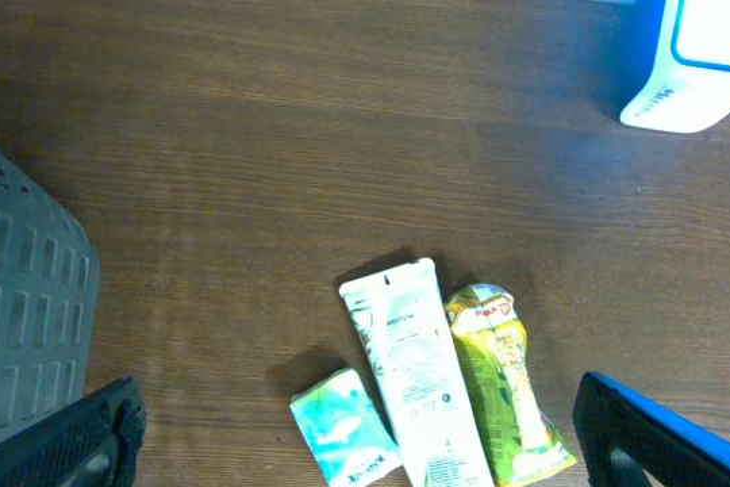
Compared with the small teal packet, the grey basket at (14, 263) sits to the left in the photo.
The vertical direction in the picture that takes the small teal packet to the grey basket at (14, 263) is up.
